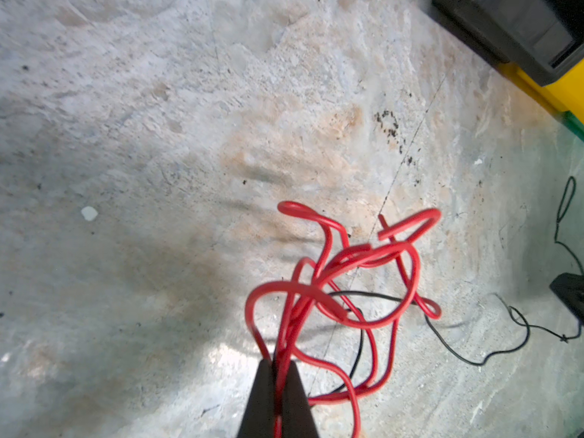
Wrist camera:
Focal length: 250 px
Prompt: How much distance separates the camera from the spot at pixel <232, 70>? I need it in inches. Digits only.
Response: 4.6

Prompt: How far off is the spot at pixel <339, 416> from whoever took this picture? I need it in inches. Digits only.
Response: 6.0

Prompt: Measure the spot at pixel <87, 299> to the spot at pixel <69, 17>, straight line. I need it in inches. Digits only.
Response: 3.8

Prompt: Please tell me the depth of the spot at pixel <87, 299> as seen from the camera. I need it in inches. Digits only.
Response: 3.5

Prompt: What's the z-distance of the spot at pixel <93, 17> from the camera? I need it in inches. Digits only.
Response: 3.5

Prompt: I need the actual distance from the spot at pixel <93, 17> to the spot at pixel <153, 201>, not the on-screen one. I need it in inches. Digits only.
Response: 2.6

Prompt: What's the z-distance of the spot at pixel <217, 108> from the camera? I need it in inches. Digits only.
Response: 4.5

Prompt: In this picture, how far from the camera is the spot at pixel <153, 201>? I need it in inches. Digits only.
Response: 3.9

